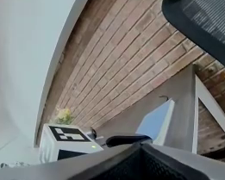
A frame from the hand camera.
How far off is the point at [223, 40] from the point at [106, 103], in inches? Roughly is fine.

About 37 in.

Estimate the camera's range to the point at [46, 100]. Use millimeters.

About 1754 mm.

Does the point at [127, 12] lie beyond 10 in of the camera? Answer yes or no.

Yes.

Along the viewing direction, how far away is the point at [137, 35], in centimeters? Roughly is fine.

About 66 cm.

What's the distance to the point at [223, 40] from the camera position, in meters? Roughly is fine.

About 0.18 m.

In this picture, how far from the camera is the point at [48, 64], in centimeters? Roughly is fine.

About 104 cm.

